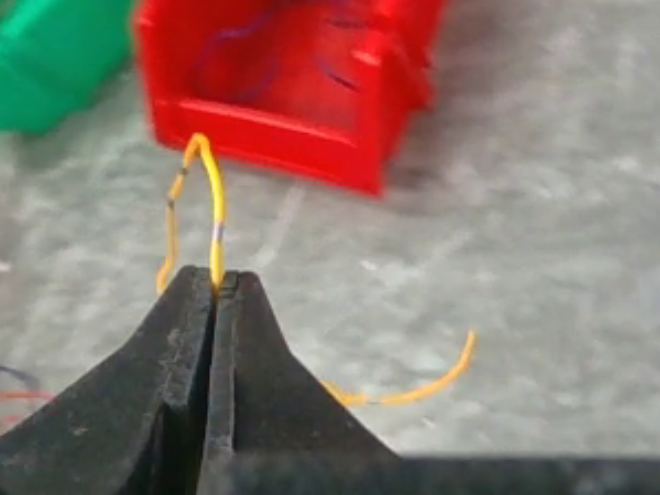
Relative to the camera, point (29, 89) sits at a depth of 47 centimetres.
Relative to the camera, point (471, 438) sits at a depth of 40 centimetres.
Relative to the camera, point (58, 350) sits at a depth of 47 centimetres.
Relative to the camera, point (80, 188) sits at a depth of 50 centimetres.
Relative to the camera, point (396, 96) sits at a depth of 42 centimetres.
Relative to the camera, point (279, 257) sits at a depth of 45 centimetres.
